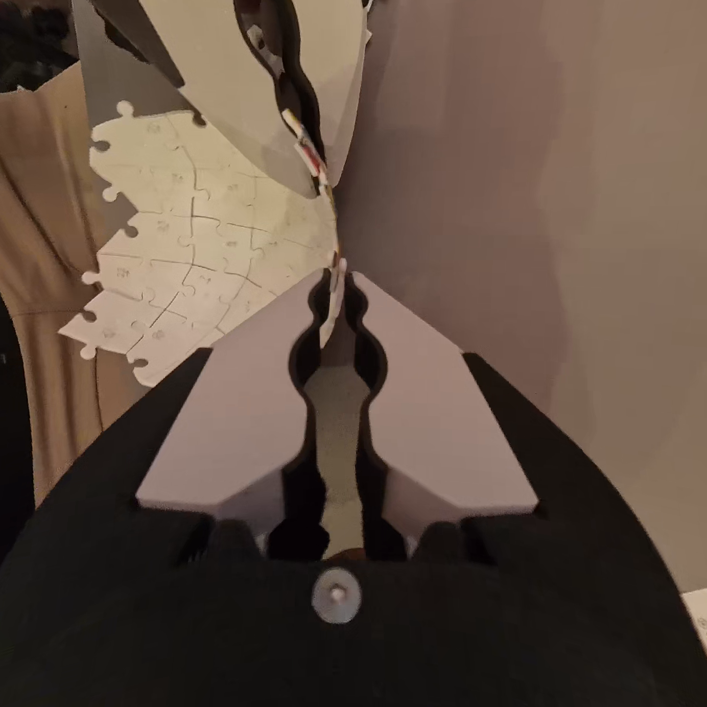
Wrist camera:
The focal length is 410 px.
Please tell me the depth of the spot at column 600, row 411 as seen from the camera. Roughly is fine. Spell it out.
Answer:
Fourteen centimetres.
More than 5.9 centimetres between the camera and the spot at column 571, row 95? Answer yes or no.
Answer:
Yes.
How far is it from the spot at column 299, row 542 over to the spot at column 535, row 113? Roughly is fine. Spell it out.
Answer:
Twenty centimetres.
